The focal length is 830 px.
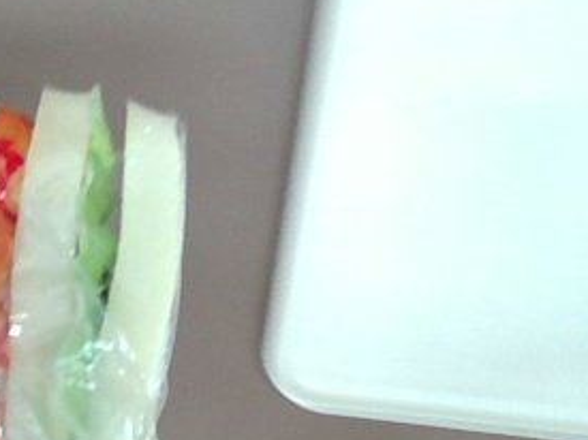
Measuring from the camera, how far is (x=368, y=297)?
1.517ft

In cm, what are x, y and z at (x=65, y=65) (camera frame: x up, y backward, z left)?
(7.9, -40.7, 11.5)

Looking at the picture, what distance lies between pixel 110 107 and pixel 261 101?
77 mm

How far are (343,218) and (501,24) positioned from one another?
0.122 metres

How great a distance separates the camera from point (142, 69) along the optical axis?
0.413 metres

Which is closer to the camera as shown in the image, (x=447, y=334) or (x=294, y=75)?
(x=294, y=75)

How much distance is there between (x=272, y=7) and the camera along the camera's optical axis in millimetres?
411

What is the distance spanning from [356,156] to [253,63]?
0.072 m

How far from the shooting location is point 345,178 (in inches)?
17.32

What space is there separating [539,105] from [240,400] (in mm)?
224

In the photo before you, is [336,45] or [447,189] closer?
[336,45]

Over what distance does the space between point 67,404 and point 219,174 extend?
319 mm

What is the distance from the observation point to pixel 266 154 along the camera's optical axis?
1.424 feet

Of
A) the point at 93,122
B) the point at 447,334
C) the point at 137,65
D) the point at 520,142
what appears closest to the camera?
the point at 93,122

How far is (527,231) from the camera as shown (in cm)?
46.0

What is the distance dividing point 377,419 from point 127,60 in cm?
24.8

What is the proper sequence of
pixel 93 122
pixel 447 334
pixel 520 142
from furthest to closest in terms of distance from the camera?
pixel 447 334 → pixel 520 142 → pixel 93 122

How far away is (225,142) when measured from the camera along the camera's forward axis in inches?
16.91

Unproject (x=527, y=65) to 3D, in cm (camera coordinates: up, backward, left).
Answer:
(7.6, -43.3, -11.2)

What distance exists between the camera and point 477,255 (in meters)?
0.462

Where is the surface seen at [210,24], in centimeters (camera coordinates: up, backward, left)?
(9.7, -41.0, 4.2)

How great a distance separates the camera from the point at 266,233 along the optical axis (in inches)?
17.62

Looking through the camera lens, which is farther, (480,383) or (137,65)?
(480,383)
